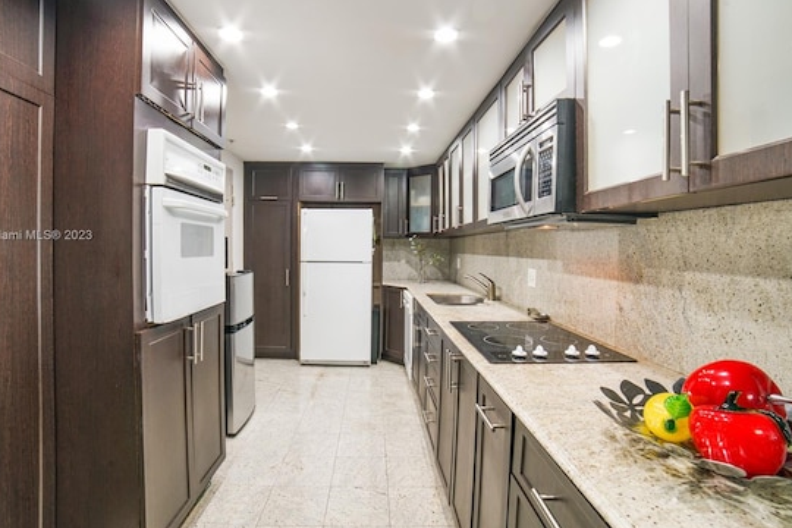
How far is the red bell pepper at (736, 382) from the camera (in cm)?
79.4
